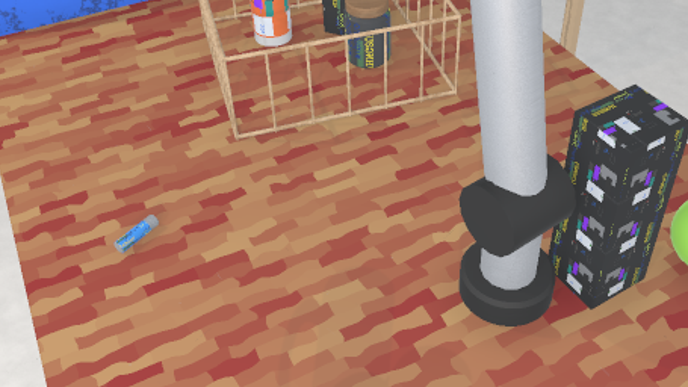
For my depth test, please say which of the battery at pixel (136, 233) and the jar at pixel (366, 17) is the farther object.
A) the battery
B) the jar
B
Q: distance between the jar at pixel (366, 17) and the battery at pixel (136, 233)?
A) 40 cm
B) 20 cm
A
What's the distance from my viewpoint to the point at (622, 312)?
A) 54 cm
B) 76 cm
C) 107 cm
B
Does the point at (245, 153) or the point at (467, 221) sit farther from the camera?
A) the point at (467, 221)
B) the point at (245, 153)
B
